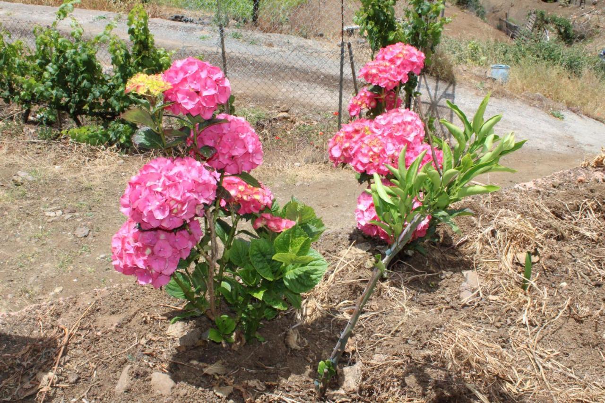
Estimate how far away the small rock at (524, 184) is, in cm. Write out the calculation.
Edge pixels: (513, 188), (535, 183)
True size ≈ 16.9 cm
Size in the image = sqrt((535 - 513)^2 + (188 - 183)^2) = 23 px
Focal length ≈ 510 px
Distance = focal length * true size / size in the image = 510 * 16.9 / 23 = 374.7 cm
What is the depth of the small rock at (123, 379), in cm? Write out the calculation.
Edge pixels: (131, 365), (118, 394)
True size ≈ 13.6 cm
Size in the image = sqrt((131 - 118)^2 + (394 - 365)^2) = 32 px
Distance = focal length * true size / size in the image = 510 * 13.6 / 32 = 216.8 cm
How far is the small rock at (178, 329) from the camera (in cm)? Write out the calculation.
Edge pixels: (166, 330), (187, 330)
True size ≈ 9.9 cm
Size in the image = 187 - 166 = 21 px
Distance = focal length * true size / size in the image = 510 * 9.9 / 21 = 240.4 cm
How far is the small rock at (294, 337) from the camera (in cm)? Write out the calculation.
Edge pixels: (293, 328), (293, 349)
True size ≈ 10.0 cm
Size in the image = 349 - 328 = 21 px
Distance = focal length * true size / size in the image = 510 * 10.0 / 21 = 242.9 cm
